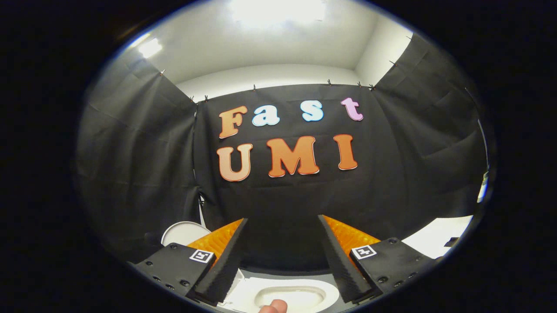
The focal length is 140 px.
<question>Tell me if pixel (x=217, y=180) is beyond 23in from the camera.</question>
<answer>Yes.</answer>
<question>Find the distance between pixel (x=233, y=178) and pixel (x=217, y=180). I need it in inches.</question>
<answer>~6.7in.</answer>
<question>What's farther from the viewpoint: pixel (x=207, y=160) or pixel (x=359, y=200)?</question>
<answer>Pixel (x=207, y=160).</answer>
<question>Along the viewing direction, how far away is pixel (x=217, y=226)? I need it in inches.</question>
<answer>~44.1in.</answer>
<question>Are the camera and pixel (x=233, y=178) separated by more than 90in?</question>
<answer>No.</answer>
<question>Checking: how far is pixel (x=275, y=252) from my camera right now? I need it in inches.</question>
<answer>~37.8in.</answer>
<question>depth from camera for pixel (x=335, y=204)
I need it in inches.</question>
<answer>~39.1in.</answer>
